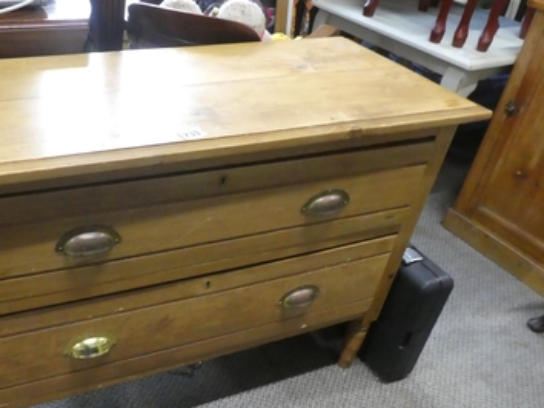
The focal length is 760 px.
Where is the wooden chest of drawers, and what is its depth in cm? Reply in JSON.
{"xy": [139, 205], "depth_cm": 123.2}
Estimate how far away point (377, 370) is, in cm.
181.4
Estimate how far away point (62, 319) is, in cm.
131.5
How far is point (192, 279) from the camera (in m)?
1.384
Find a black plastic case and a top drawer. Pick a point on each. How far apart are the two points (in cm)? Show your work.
Black plastic case: pixel (406, 317), depth ~ 167.1 cm
Top drawer: pixel (163, 225), depth ~ 127.2 cm
Difference in the image plane ~ 56.6 cm
Depth difference = 167.1 - 127.2 = 39.9 cm
Distance = sqrt(difference in the image plane**2 + depth difference**2) = sqrt(56.6**2 + 39.9**2) = 69.3 cm
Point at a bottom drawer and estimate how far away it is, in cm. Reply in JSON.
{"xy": [162, 324], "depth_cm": 141.7}
